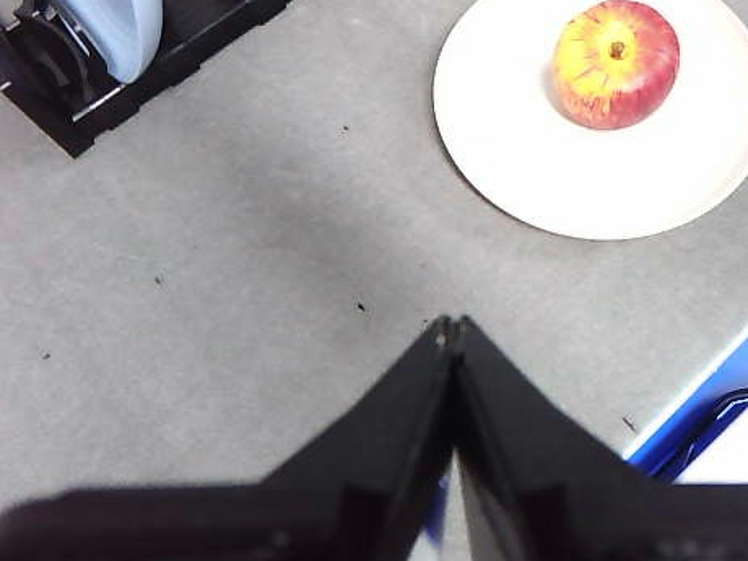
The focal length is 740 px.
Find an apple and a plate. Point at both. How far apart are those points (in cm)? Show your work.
Apple: at (615, 60), depth ≈ 43.0 cm
Plate: at (573, 181), depth ≈ 44.5 cm
Offset in the image plane ≈ 7.3 cm
Depth offset = 44.5 − 43.0 = 1.5 cm
Straight-line distance = √(offset in the image plane² + depth offset²) = √(7.3² + 1.5²) = 7.5 cm
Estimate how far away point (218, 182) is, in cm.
47.2
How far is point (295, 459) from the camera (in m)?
0.084
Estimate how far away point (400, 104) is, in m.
0.486
